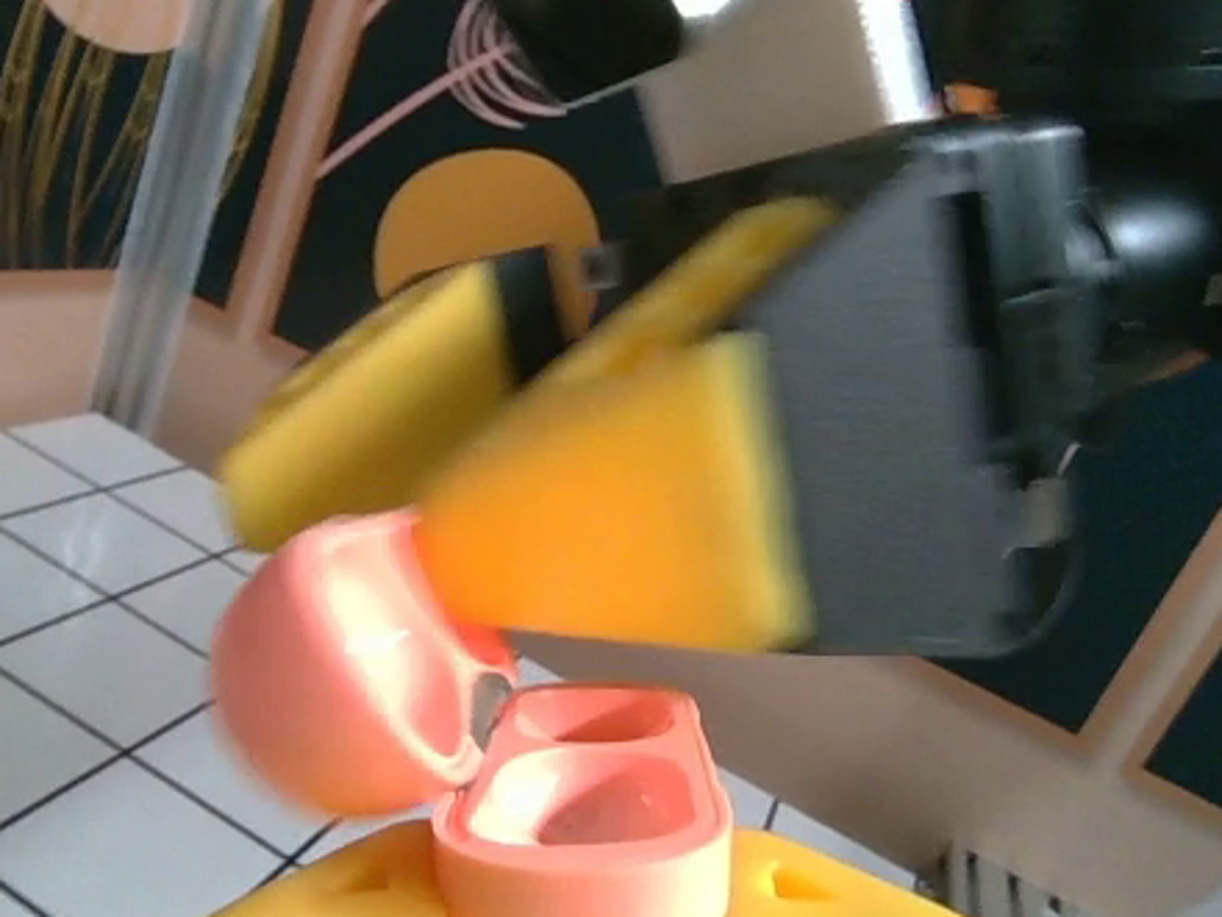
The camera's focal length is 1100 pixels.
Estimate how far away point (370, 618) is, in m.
0.08
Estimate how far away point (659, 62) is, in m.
0.17
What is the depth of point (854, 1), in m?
0.16
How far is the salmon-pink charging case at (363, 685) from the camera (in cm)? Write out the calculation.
Real span ≈ 2.1 cm
Edges: (273, 558), (440, 794)
Span in pixels = √((440 − 273)² + (794 − 558)²) = 289 px
Depth = focal length × real span / span in pixels = 1100 × 2.1 / 289 = 8.0 cm
